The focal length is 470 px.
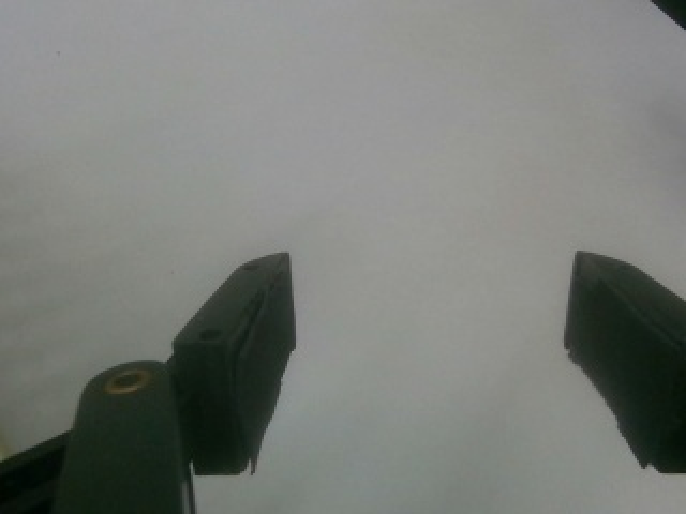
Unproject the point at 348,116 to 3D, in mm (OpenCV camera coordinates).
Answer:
(4, -84, 280)

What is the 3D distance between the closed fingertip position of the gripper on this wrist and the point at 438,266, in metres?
0.136

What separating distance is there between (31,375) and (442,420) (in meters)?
0.162

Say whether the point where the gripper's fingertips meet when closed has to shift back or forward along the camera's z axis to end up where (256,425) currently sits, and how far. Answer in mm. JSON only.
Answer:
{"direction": "back", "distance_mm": 35}

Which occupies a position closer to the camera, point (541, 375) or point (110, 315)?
point (110, 315)

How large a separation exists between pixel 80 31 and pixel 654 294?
11.53 inches

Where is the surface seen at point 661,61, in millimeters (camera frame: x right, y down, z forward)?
(312, -193, 426)

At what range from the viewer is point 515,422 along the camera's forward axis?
0.213m

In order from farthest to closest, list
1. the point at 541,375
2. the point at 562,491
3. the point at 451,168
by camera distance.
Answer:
the point at 451,168, the point at 541,375, the point at 562,491

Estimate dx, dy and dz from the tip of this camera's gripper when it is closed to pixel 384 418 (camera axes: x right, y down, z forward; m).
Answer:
(-0.002, 0.062, 0.088)

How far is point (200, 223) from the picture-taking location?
223 mm

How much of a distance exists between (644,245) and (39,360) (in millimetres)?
338

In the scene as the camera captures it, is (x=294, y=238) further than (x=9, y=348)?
Yes

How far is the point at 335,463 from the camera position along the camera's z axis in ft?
0.614

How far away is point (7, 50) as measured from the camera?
0.789 ft

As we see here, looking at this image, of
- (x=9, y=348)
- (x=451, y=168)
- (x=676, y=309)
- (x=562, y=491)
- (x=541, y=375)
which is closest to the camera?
(x=676, y=309)

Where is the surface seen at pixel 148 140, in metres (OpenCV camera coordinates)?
(-0.094, -0.057, 0.237)

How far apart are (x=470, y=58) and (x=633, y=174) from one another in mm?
151

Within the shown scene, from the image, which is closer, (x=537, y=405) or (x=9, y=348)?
(x=9, y=348)

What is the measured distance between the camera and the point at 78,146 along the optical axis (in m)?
0.226

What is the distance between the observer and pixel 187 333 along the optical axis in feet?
0.237

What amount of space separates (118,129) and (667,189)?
370 mm

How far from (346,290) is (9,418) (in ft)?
0.441

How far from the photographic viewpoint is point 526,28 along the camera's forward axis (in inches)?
15.14

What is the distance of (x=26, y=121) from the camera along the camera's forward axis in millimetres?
226

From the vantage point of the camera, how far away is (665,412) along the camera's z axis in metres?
0.065

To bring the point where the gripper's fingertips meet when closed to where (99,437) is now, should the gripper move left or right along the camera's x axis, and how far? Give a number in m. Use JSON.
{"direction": "left", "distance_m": 0.050}
